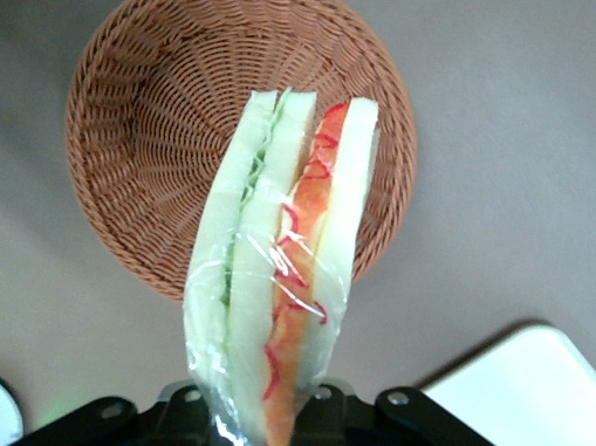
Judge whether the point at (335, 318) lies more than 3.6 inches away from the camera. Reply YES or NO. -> YES.
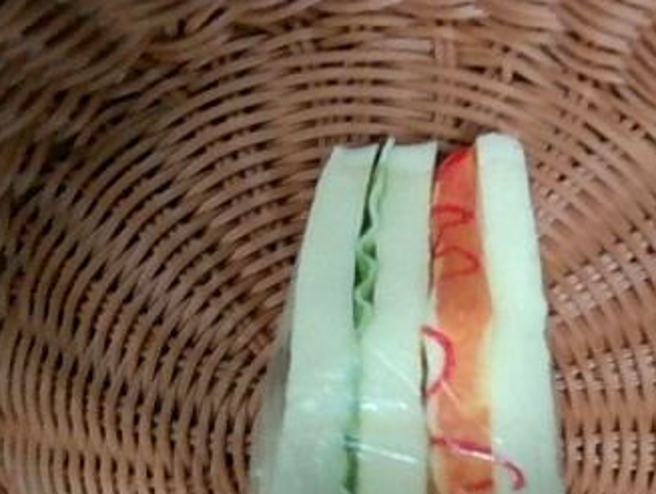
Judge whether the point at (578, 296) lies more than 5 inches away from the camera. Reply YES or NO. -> YES.
